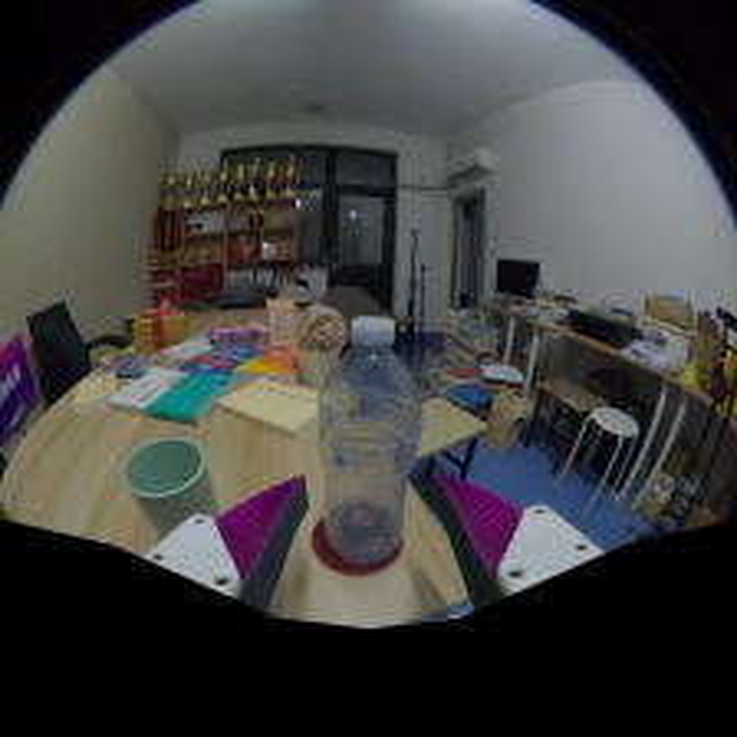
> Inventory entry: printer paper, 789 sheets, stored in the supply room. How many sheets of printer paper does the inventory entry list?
789 sheets
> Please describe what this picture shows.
A gripper with purple-lined fingers is at a round wooden table holding a plastic bottle, a cup and books, in a cluttered room with shelves and a side desk.
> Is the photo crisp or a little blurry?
A little blurry
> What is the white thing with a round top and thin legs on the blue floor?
It is a stool.
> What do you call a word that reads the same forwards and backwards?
A palindrome
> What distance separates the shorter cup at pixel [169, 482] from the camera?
Around 21 centimetres
